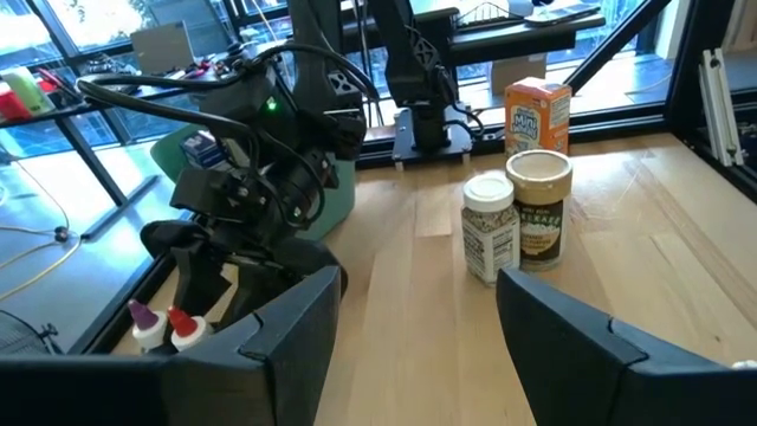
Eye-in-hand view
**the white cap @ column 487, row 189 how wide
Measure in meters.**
Probably around 0.044 m.

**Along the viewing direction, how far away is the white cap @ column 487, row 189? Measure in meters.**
About 0.346 m from the camera.

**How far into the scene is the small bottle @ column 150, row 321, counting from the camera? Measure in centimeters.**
The camera is 29.7 cm from the small bottle @ column 150, row 321.

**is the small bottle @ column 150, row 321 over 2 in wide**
No

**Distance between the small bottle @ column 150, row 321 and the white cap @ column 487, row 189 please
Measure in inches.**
Just about 11.8 in.

